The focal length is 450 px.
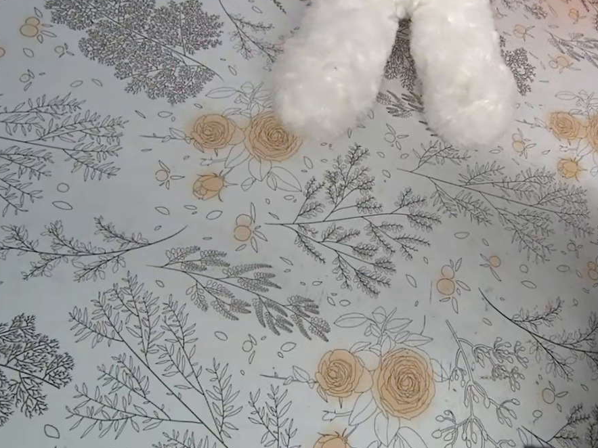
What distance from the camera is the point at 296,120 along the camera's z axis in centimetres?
30.8

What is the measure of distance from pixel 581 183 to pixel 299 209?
8.78 inches

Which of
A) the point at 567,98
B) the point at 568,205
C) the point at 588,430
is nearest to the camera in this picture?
the point at 588,430

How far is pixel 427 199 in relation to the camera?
319mm

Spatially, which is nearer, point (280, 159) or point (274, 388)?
point (274, 388)

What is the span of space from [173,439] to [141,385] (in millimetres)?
33

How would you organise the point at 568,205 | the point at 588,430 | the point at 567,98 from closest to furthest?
the point at 588,430
the point at 568,205
the point at 567,98

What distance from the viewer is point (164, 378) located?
280 millimetres

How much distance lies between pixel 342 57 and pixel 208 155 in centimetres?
10.9

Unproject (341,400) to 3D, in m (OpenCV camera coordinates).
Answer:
(0.027, 0.097, 0.274)

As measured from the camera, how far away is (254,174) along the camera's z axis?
32.4 cm

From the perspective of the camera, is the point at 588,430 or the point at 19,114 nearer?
the point at 588,430

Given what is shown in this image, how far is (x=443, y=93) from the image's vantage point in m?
0.299

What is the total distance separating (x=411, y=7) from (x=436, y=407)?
25.2 centimetres

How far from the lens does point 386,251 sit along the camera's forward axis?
306 millimetres

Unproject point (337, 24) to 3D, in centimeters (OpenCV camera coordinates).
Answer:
(2.7, -12.1, 29.5)

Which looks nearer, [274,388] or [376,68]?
[274,388]

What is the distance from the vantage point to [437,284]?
0.298 metres

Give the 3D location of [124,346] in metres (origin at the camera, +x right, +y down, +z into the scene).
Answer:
(-0.093, 0.064, 0.286)

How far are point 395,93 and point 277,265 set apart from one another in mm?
157

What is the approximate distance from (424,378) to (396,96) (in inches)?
7.77

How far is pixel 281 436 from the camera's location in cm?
26.8

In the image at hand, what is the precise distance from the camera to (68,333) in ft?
0.947
